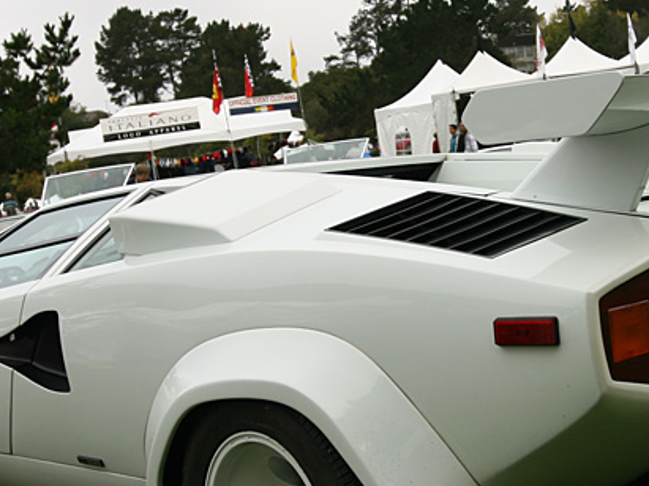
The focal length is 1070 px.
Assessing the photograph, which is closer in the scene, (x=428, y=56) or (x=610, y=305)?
(x=610, y=305)

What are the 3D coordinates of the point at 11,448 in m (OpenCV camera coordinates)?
(-0.96, 0.64, 3.42)

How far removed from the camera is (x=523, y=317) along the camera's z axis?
2.02 metres

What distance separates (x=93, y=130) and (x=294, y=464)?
2731 cm

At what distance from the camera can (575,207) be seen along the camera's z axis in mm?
2319

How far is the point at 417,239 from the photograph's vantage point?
2.35 meters

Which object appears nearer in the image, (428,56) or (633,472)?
(633,472)

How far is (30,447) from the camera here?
3321mm

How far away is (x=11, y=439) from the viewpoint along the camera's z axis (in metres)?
3.40

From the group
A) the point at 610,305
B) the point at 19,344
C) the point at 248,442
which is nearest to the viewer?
the point at 610,305

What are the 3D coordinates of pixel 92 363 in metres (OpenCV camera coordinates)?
(-0.63, 0.33, 3.00)

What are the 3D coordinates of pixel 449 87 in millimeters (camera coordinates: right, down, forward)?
(3365, -4177, 28386)

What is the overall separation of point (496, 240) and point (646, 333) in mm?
402

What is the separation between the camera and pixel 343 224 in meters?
2.55

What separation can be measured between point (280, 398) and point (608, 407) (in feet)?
2.50

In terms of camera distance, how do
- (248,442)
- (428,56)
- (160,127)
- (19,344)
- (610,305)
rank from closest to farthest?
(610,305) < (248,442) < (19,344) < (160,127) < (428,56)

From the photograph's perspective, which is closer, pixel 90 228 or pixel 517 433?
pixel 517 433

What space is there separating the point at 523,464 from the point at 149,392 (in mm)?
1106

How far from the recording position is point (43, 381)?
3223 millimetres

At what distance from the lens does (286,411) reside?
2.44 metres

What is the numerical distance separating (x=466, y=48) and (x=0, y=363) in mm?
75125

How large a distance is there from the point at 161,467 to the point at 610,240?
133cm

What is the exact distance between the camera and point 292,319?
96.5 inches
